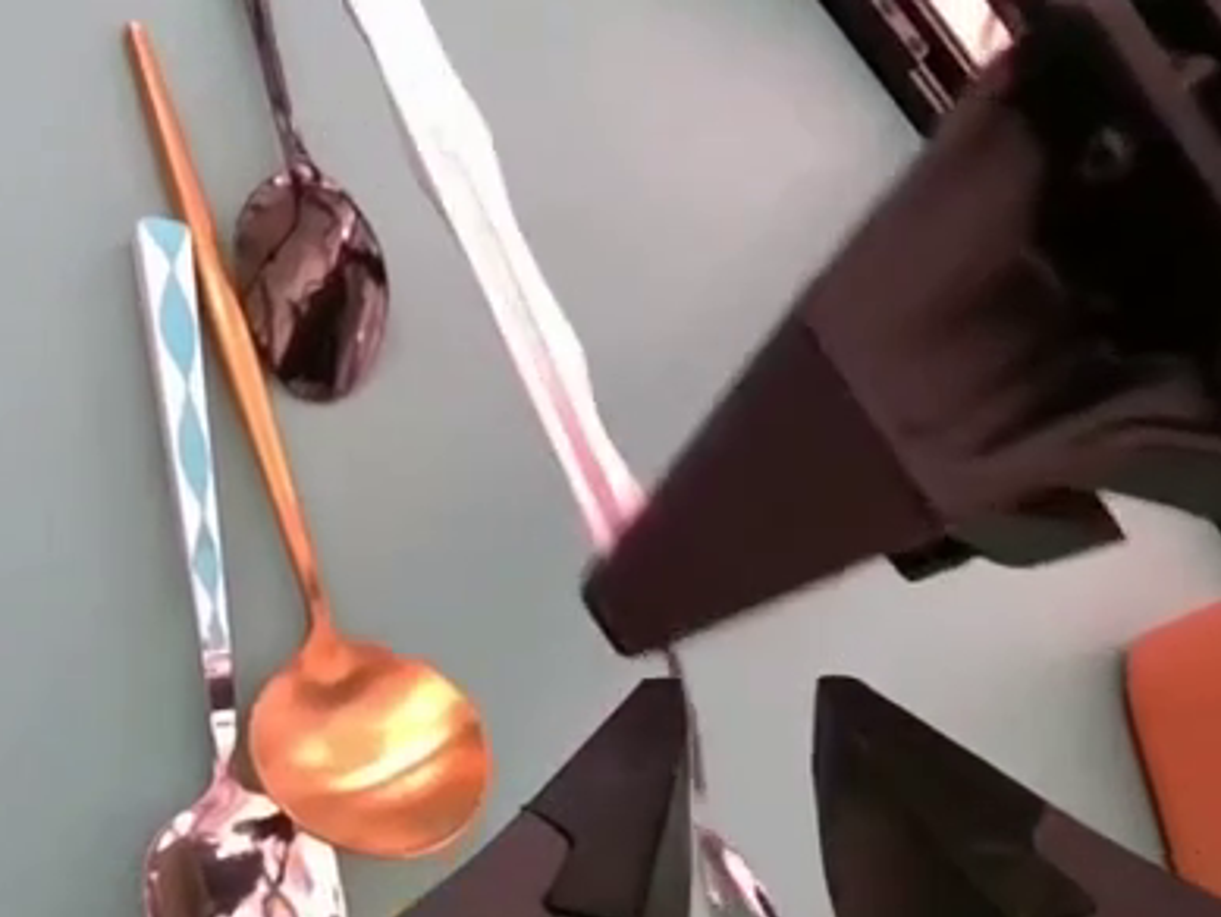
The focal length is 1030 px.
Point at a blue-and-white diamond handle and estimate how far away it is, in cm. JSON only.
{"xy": [164, 268], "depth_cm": 22.5}
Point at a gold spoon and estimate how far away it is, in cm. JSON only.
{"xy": [368, 742], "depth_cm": 20.9}
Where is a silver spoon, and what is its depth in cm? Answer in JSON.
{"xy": [243, 877], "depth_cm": 19.3}
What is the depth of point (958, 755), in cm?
8.6
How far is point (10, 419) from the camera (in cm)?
20.6
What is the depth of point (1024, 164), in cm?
11.2
